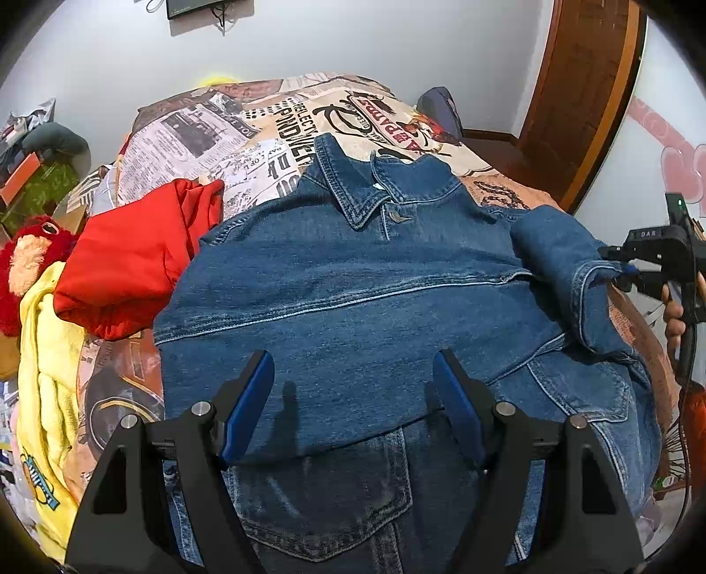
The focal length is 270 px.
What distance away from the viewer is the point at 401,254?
246 millimetres

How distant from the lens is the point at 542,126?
1395mm

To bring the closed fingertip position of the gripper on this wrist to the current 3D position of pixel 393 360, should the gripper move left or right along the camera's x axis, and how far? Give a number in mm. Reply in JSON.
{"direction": "right", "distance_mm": 26}

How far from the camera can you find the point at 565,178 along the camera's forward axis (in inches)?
54.32

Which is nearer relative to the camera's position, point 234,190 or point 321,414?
point 321,414

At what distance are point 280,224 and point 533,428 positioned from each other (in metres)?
0.26

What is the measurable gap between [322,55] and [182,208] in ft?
4.32

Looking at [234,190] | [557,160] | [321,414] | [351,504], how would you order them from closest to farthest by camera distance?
[351,504], [321,414], [234,190], [557,160]

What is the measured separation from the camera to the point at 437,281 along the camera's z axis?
0.22 meters

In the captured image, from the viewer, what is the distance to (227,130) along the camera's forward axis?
460 millimetres

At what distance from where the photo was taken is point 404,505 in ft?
0.34

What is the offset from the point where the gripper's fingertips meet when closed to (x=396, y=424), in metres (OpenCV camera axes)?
(0.025, 0.046, 0.014)

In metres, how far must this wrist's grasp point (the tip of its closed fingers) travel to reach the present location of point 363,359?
0.04

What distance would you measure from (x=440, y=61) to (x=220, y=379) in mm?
1816

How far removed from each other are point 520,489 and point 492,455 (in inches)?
0.62

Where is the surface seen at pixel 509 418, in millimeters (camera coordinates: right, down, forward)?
(47, 40, 65)

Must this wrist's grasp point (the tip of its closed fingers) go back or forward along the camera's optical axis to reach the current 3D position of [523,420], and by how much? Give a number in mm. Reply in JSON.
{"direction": "back", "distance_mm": 67}

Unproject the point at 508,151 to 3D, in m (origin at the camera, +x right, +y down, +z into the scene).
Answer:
(1.174, -1.029, 1.647)

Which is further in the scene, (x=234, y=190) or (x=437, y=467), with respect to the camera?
(x=234, y=190)

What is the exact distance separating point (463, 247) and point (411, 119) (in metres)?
0.42

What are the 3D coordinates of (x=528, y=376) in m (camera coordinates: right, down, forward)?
(0.129, 0.067, 0.163)

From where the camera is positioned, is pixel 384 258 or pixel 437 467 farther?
pixel 384 258

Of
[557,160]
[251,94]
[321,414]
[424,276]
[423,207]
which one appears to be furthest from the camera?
[557,160]

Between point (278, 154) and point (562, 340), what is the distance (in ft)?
1.34

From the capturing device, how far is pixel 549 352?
185mm

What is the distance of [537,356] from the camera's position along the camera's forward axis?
18.0 centimetres

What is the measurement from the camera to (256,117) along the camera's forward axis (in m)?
0.49
